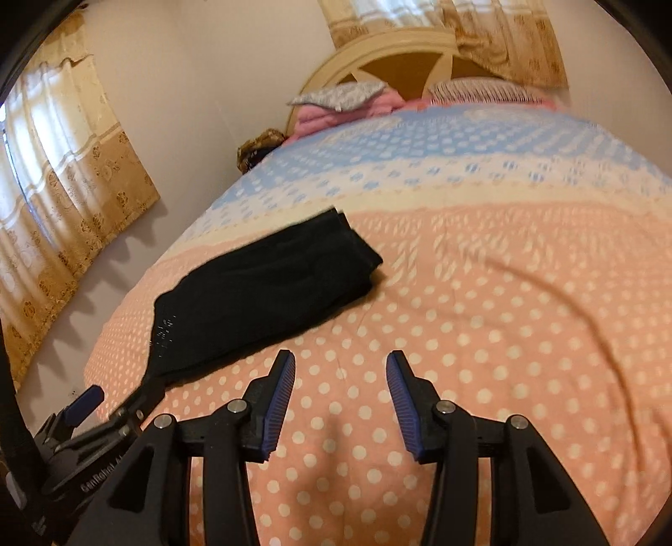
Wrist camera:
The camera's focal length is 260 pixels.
**What depth does the camera see the point at 518,345 at?**
14.6 cm

**Measure how far the point at 321,187 and the point at 152,277 are from each other.**
43.8 cm

**Which is nearer to the camera, would you say: the point at 230,302 or the point at 450,131?**
the point at 230,302

